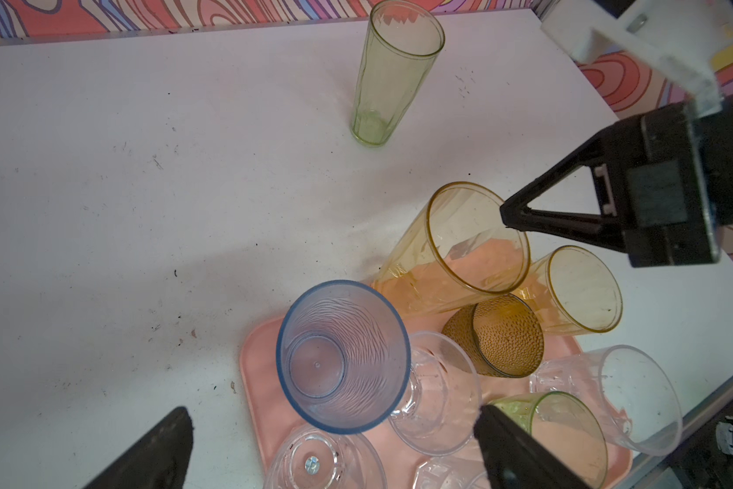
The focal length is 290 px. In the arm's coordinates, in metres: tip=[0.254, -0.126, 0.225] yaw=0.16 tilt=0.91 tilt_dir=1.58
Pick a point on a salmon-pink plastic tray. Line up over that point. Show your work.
Salmon-pink plastic tray: pixel (275, 418)
Spot straight below the gripper: (306, 418)
Gap right in the picture ≈ -0.013 m
Gap up in the picture ≈ -0.006 m
Picture right, in the arm's axes = (cos(yaw), sin(yaw)) = (cos(0.16), sin(0.16)) = (0.987, 0.159)
Picture up, in the arm's axes = (-sin(yaw), cos(yaw)) = (-0.159, 0.987)
Move = gap right · picture right + gap up · picture up = -0.013 · (0.987, 0.159) + (-0.006) · (-0.159, 0.987) = (-0.012, -0.008) m
Target = tip + move = (0.254, -0.126) + (-0.012, -0.008) = (0.242, -0.134) m
Distance to move = √((-0.012)² + (-0.008)²) = 0.014 m
Already lined up (within 0.02 m)? 0.014 < 0.02, so yes
